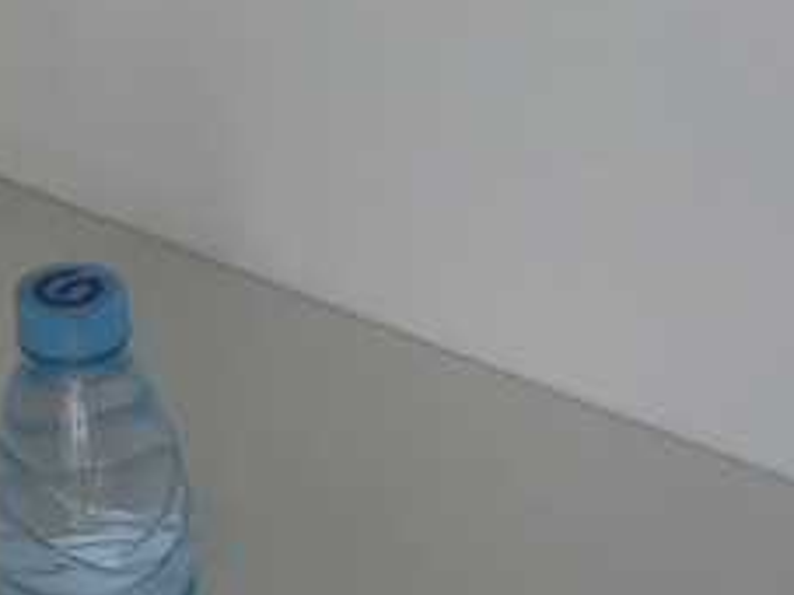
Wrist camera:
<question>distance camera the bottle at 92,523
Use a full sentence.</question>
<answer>Relative to the camera, the bottle at 92,523 sits at a depth of 18.1 in.</answer>
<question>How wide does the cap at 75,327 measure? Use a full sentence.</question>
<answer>A gripper closing on the cap at 75,327 needs an opening of about 1.2 in.</answer>
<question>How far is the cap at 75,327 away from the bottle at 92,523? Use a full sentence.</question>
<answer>In the real scene, the cap at 75,327 and the bottle at 92,523 are separated by 2.4 in, point to point.</answer>
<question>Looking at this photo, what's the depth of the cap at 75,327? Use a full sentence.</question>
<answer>The camera is separated from the cap at 75,327 by 17.0 in.</answer>
